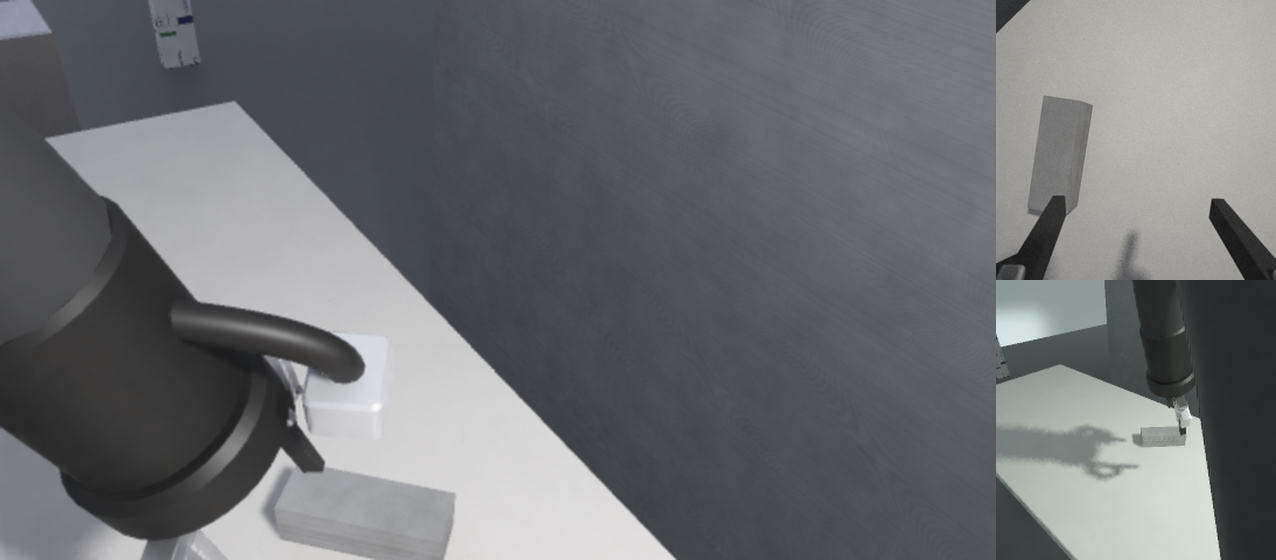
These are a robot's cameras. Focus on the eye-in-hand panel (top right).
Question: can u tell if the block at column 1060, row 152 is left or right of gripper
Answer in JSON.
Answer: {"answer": "left"}

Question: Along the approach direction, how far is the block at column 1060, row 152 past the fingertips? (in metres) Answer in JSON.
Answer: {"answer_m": 0.123}

